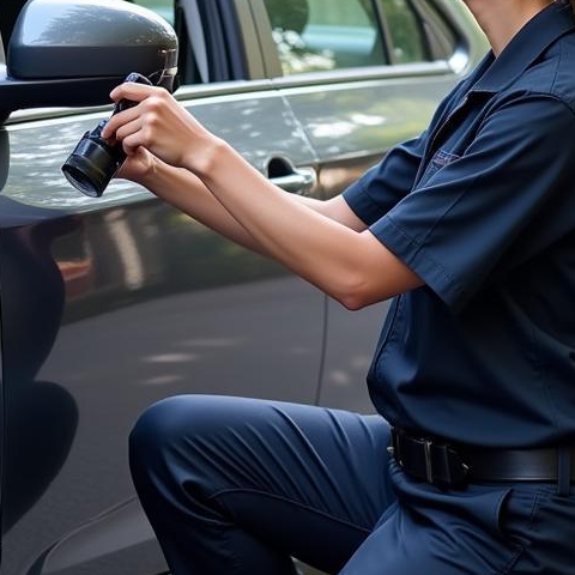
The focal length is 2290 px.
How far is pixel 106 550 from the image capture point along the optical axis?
3769mm

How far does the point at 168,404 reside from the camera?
366 centimetres

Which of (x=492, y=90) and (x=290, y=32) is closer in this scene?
(x=492, y=90)

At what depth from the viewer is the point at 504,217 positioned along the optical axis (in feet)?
10.7

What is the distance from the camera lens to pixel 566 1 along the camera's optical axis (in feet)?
11.4

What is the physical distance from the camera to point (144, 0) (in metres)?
5.07

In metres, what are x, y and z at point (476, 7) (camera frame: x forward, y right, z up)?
(3.53, 0.29, 0.43)

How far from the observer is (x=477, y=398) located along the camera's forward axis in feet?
11.0

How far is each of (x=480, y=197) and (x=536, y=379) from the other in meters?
0.28

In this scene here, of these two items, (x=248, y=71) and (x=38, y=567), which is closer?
(x=38, y=567)

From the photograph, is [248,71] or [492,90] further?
[248,71]

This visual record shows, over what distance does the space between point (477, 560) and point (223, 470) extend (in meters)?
0.50

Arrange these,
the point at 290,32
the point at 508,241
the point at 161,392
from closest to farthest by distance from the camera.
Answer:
the point at 508,241 → the point at 161,392 → the point at 290,32

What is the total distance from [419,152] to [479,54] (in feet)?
5.24

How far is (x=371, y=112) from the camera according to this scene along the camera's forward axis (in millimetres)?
4747

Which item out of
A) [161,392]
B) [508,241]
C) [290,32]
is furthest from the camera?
[290,32]

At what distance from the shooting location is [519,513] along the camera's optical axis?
3.32 m

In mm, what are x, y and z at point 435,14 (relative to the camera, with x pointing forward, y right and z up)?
(5321, 344, 634)

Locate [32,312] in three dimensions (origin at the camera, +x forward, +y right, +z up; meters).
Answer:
(3.43, -0.38, -0.04)

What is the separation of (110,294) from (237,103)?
731mm

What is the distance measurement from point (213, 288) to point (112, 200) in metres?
0.37

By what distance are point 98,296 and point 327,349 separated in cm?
93

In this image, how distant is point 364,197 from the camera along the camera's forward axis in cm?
386
